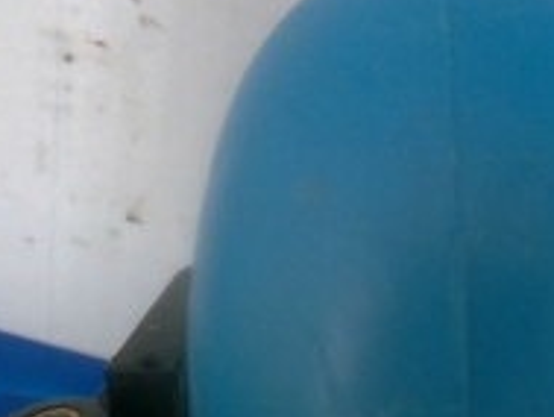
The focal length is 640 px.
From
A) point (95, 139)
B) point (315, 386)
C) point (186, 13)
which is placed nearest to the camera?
point (315, 386)

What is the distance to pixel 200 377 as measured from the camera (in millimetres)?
77

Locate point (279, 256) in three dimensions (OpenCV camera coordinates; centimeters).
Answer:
(0.1, 0.6, 7.5)

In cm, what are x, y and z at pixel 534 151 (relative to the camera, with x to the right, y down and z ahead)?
(3.0, -0.7, 7.1)

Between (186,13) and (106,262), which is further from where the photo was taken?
(106,262)

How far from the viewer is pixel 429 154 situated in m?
0.072

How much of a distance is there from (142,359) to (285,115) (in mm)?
36

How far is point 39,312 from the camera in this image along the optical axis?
34.5cm

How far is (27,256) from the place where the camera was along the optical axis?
33.5 centimetres

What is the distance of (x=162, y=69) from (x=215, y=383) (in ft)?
0.760

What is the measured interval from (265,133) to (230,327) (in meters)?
0.024

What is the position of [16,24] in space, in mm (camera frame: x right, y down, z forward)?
(-112, -79, 298)

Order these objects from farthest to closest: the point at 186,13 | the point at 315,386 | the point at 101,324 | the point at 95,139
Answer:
1. the point at 101,324
2. the point at 95,139
3. the point at 186,13
4. the point at 315,386

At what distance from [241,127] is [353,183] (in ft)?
0.062

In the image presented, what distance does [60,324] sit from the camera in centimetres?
34.4

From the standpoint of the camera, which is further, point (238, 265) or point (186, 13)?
point (186, 13)

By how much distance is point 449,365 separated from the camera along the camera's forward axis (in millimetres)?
65

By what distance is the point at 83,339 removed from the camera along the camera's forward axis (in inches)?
13.52

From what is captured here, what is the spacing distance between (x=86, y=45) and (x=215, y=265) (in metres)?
0.239

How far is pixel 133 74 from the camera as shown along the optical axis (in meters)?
0.293

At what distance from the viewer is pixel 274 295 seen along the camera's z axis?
73mm
